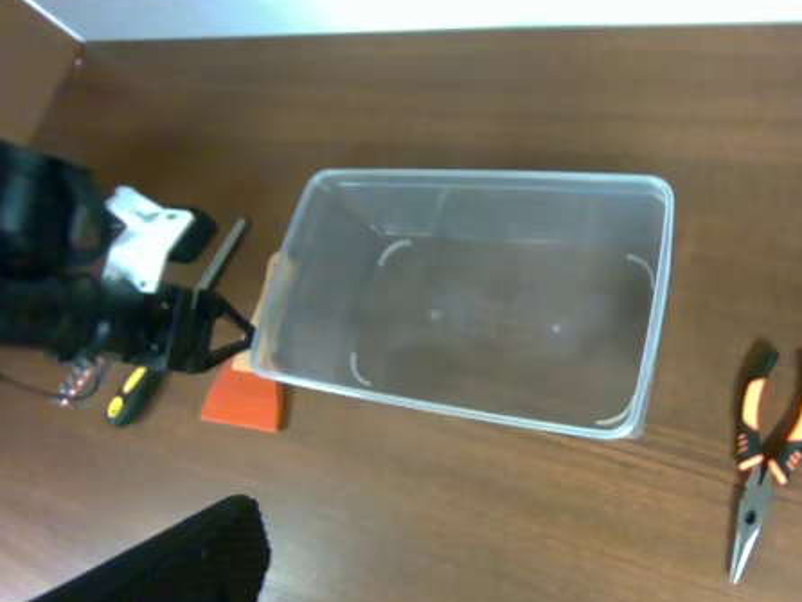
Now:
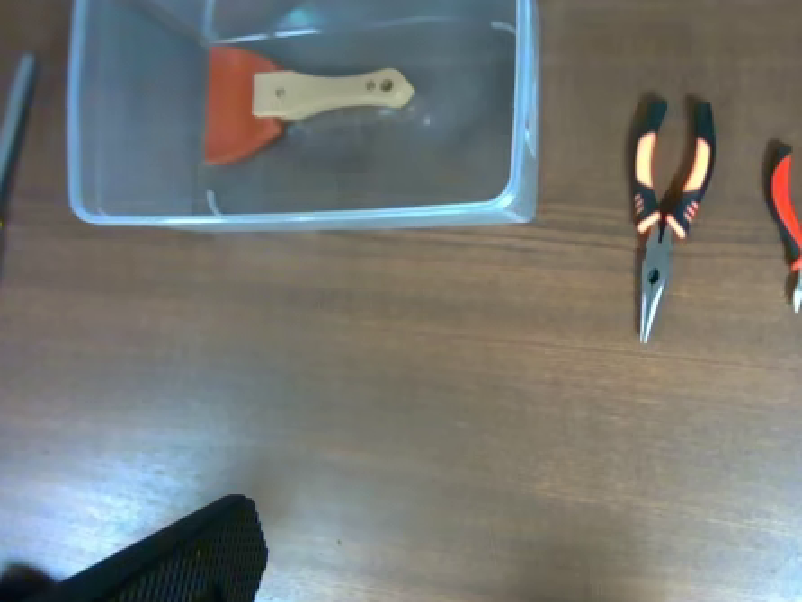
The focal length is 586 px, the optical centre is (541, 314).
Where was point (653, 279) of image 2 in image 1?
[750, 520]
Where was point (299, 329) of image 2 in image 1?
[402, 496]
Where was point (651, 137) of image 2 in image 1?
[761, 382]
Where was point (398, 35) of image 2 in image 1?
[542, 252]
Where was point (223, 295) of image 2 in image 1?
[343, 449]
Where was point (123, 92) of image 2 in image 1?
[313, 271]
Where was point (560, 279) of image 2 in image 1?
[656, 500]
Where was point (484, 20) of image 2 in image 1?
[620, 252]
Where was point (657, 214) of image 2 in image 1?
[760, 457]
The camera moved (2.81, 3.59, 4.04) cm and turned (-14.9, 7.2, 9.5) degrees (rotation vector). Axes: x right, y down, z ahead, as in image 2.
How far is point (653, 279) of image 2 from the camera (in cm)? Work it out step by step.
Match in image 1: (750, 520)
Lens distortion: small
Corrected for the turn = (750, 520) rotated by (14.9, -7.2, -9.5) degrees = (679, 328)
Parallax in y = 328 - 279 = 49 px
Pixels from centre = 328 - 314 = 14 px
Depth = (focal length * move down - pixels from centre * move ahead) / parallax = (586 * 3.59 - 14 * 4.04) / 49 = (2103.74 - 56.56) / 49 = 2047.18 / 49 = 41.8 cm
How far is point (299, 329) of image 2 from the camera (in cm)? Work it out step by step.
Match in image 1: (402, 496)
Lens distortion: small
Corrected for the turn = (402, 496) rotated by (14.9, -7.2, -9.5) degrees = (350, 368)
Parallax in x = 350 - 299 = 51 px
Pixels from centre = 350 - 541 = -191 px
Depth = (focal length * move right - pixels from centre * move ahead) / parallax = (586 * 2.81 - (-191) * 4.04) / 51 = (1646.66 - (-771.64)) / 51 = 2418.3 / 51 = 47.4 cm
